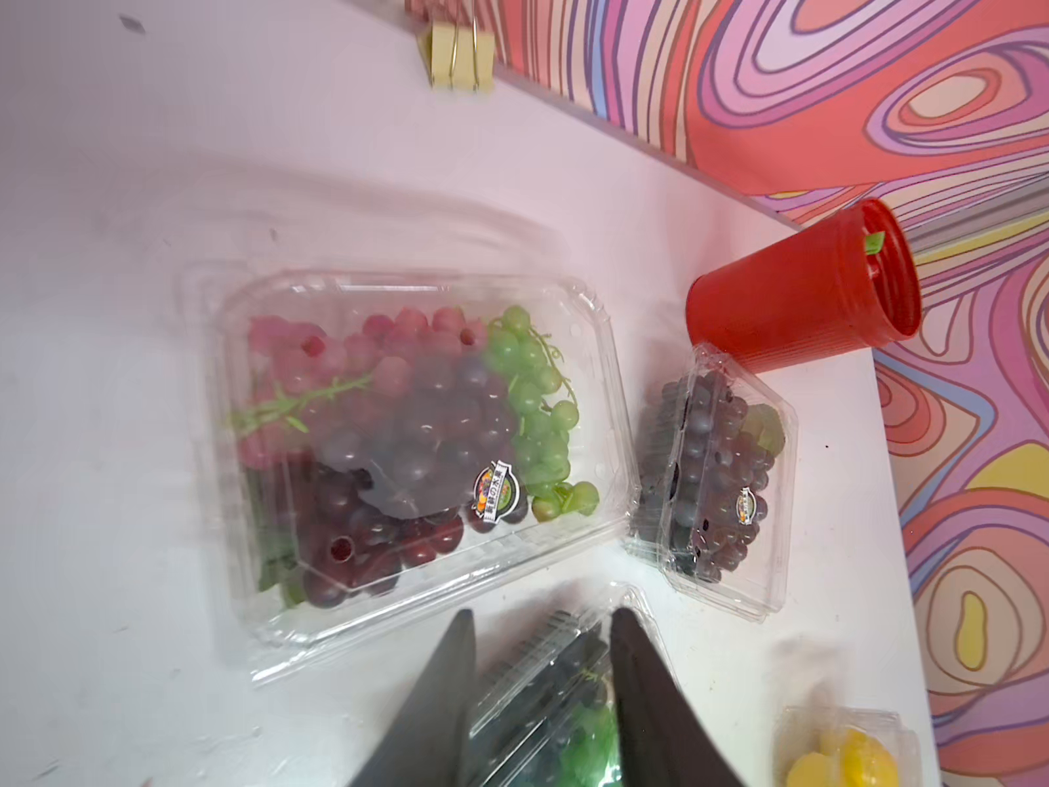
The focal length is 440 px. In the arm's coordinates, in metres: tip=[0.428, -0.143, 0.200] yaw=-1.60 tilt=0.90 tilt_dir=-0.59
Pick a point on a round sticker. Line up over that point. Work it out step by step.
Round sticker: at (494, 493)
Spot straight below the gripper: (383, 567)
Offset right in the image: about 0.053 m
Offset up in the image: about 0.032 m
Image right, in the arm's axes = (cos(yaw), sin(yaw)) = (cos(-1.60), sin(-1.60)) = (-0.029, -1.000)
Image up, in the arm's axes = (-sin(yaw), cos(yaw)) = (1.000, -0.029)
Move = offset right * image right + offset up * image up = 0.053 * (-0.029, -1.000) + 0.032 * (1.000, -0.029) = (0.030, -0.054) m
Goal = tip + move = (0.428, -0.143) + (0.030, -0.054) = (0.458, -0.197) m
Distance to move = sqrt(0.030^2 + (-0.054)^2) = 0.062 m
Lined up already (within 0.02 m)? 0.062 >= 0.02, so no
